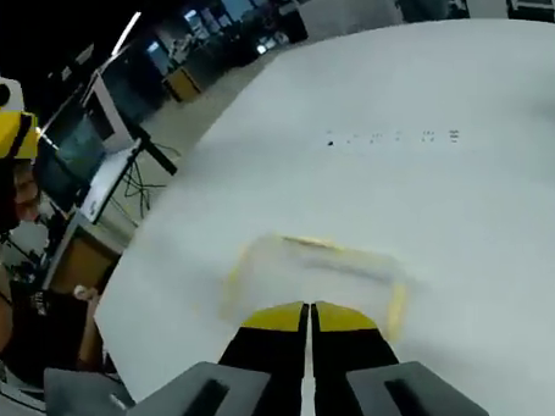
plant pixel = not in view
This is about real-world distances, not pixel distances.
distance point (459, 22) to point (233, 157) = 796 mm
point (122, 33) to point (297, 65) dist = 5802 mm
